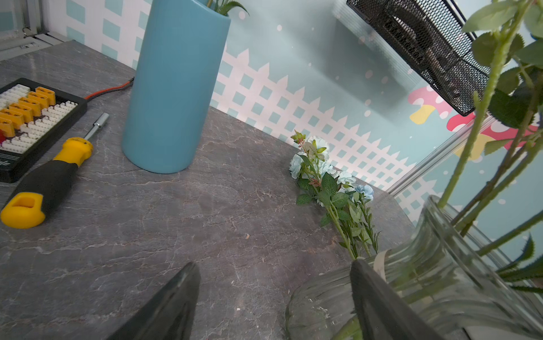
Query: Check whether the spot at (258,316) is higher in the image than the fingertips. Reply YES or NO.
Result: NO.
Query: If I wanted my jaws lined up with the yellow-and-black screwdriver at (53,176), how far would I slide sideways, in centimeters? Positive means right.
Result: -21.7
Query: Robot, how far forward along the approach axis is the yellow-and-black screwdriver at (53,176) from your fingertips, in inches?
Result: 3.9
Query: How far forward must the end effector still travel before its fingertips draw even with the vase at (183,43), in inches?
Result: 6.2
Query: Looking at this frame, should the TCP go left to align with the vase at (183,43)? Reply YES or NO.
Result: YES.
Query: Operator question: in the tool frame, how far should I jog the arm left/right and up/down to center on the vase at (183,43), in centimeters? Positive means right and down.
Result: -9.0, -10.4
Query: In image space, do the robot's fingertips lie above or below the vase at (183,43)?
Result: Below.
